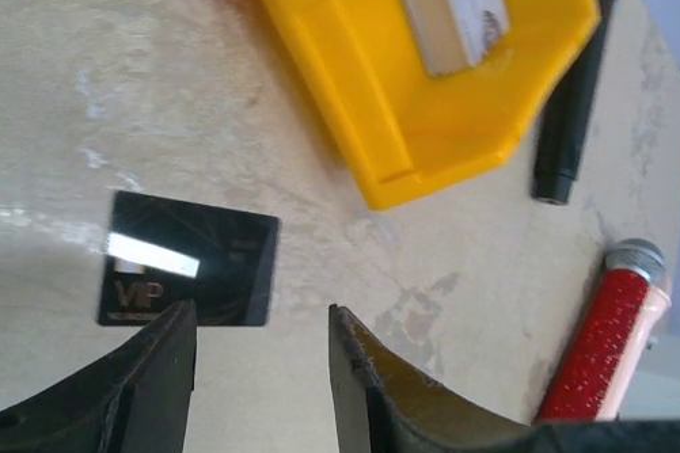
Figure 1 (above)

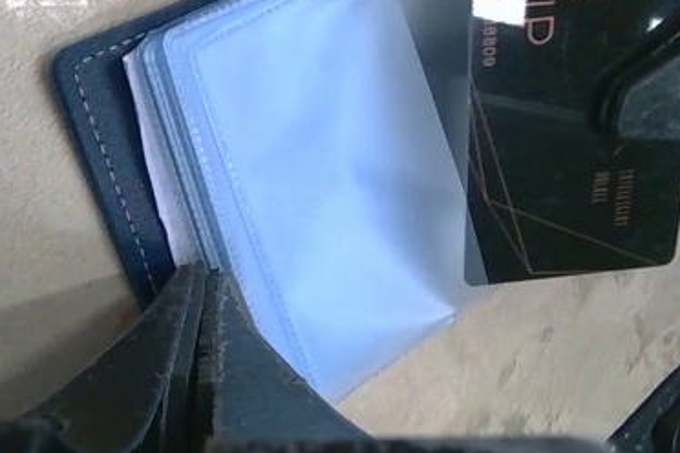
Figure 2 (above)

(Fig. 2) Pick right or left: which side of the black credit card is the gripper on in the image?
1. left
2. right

1

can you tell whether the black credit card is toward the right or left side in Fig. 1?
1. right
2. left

2

